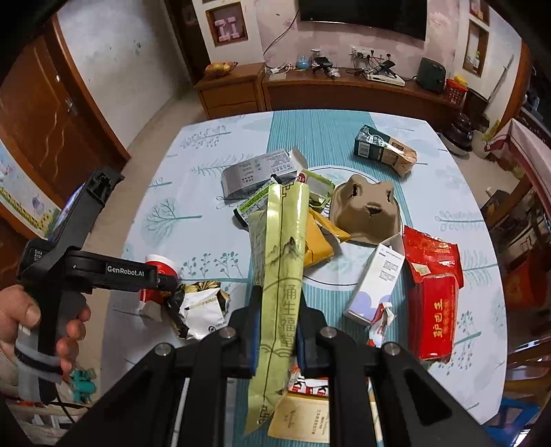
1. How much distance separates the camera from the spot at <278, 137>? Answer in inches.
15.0 in or so.
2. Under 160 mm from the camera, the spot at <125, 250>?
no
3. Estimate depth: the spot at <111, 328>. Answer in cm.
The spot at <111, 328> sits about 23.3 cm away.
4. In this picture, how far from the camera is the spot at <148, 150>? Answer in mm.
Estimated at 1652 mm.
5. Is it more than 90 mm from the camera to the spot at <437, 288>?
yes
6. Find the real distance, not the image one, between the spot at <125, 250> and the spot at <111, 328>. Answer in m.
Approximately 0.139 m.
